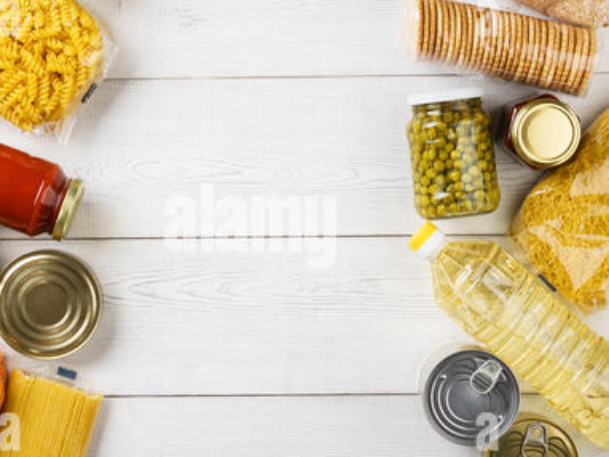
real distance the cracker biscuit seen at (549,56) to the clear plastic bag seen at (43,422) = 58.1 centimeters.
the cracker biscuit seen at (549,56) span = 6.0 centimeters.
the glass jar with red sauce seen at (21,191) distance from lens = 86.0 centimeters.
